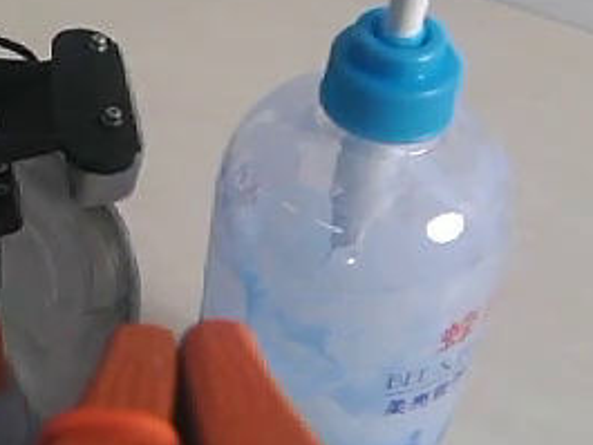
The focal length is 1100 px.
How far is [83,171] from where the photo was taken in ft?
1.19

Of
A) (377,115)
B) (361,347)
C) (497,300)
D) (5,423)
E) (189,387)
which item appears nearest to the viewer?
(189,387)

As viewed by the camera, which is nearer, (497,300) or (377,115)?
(377,115)

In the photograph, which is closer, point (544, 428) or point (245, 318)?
point (245, 318)

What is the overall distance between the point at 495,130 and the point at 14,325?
0.939 ft

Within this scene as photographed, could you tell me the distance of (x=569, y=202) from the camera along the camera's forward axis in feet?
1.92

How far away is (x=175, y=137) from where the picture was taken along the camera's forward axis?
0.58m

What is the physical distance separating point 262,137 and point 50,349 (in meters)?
0.20

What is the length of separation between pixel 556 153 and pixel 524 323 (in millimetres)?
125

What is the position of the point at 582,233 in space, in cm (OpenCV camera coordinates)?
(14.0, 0.4, 57.2)

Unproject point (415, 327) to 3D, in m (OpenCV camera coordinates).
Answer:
(0.032, 0.028, 0.314)

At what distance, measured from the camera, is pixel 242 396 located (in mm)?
100

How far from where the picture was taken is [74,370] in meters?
0.47

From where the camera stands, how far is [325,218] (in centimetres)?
30.6

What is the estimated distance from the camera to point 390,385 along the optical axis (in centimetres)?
32.8

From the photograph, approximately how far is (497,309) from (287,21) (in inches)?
9.12

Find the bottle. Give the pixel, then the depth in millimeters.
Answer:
(359, 258), 305 millimeters

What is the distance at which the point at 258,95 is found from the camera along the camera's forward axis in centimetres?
61.2
